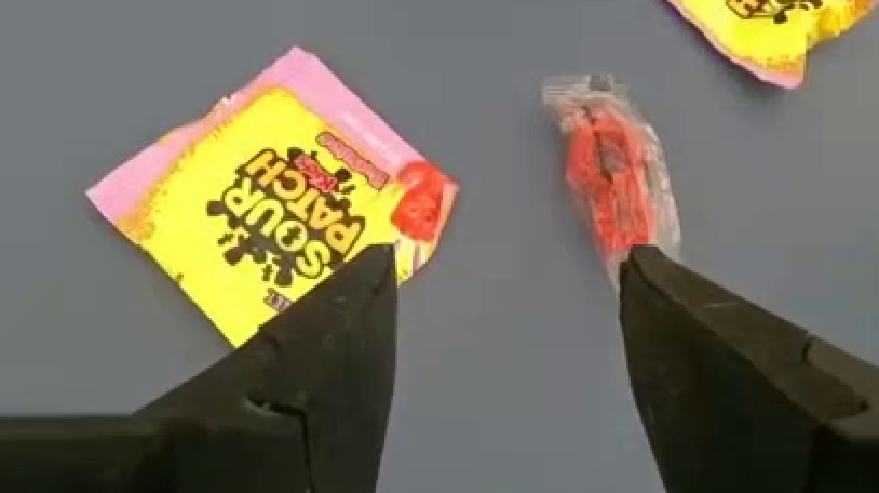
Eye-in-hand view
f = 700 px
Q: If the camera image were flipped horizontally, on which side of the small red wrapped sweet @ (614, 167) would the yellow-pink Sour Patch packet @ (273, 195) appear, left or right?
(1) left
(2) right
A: 2
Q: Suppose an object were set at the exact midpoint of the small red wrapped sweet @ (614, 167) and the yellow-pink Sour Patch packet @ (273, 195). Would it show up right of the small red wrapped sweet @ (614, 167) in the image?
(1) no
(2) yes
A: 1
